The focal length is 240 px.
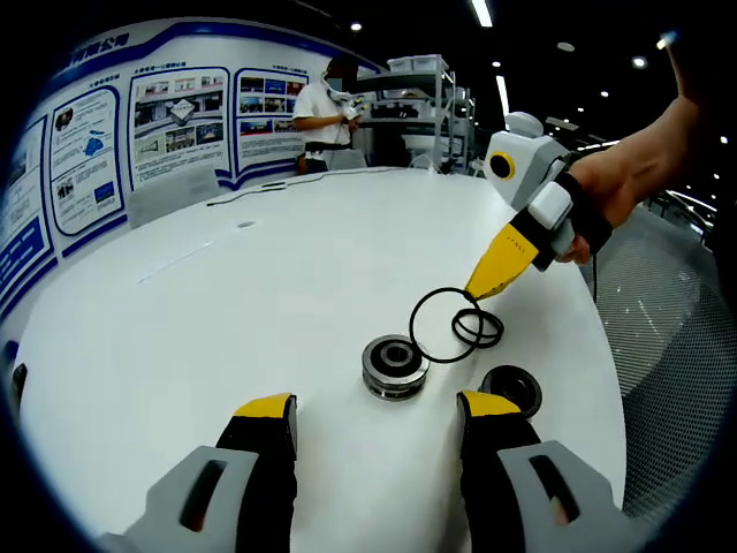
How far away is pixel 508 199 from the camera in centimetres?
19.6

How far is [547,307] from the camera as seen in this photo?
216 millimetres

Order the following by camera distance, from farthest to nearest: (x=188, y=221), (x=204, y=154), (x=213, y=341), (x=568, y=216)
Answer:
1. (x=204, y=154)
2. (x=188, y=221)
3. (x=213, y=341)
4. (x=568, y=216)

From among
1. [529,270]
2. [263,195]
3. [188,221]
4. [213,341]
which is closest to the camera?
[213,341]

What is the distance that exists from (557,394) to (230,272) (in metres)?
0.359

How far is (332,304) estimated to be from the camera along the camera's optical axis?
8.65 inches

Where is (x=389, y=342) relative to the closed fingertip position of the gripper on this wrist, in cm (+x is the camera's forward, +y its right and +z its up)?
(3.7, 0.7, 2.0)

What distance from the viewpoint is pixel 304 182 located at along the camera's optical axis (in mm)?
939

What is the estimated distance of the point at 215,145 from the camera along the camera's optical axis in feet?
5.084

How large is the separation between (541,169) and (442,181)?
0.984 metres

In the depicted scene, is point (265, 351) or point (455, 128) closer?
point (265, 351)

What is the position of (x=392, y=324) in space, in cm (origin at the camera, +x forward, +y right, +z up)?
(19.8, 1.6, -3.4)

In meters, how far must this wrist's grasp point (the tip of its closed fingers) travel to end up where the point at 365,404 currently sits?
0.024

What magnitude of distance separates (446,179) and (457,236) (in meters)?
0.909

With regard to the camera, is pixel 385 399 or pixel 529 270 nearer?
pixel 385 399

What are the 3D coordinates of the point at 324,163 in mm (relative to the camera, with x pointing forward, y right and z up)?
(1446, -322, 789)

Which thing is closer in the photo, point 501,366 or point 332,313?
point 501,366

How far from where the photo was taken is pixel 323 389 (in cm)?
14.1

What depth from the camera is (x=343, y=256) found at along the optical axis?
12.15 inches

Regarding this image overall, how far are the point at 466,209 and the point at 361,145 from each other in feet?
7.224

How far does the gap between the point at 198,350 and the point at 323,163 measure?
155.6 centimetres

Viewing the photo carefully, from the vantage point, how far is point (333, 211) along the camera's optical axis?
507mm

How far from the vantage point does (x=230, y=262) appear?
29.4 cm

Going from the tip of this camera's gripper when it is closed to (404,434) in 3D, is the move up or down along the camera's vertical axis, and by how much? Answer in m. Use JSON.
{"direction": "down", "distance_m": 0.026}

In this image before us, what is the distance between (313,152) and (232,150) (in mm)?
971

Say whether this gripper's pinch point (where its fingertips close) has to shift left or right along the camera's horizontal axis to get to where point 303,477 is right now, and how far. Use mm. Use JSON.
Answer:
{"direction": "left", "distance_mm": 39}

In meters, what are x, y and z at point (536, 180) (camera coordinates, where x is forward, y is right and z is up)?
(0.162, 0.141, 0.089)
